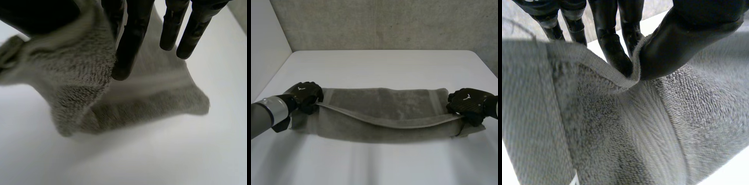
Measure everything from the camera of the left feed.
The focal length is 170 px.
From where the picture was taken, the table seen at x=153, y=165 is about 243 mm away.
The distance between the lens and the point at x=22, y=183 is 188 mm.
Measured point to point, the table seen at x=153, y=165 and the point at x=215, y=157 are 125 mm apart.
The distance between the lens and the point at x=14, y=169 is 190 mm.
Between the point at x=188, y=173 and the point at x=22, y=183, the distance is 226 mm.
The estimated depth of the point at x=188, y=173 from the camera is 262 mm.
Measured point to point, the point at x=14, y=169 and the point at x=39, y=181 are 31 mm apart.
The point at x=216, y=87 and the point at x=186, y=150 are 188 mm apart.
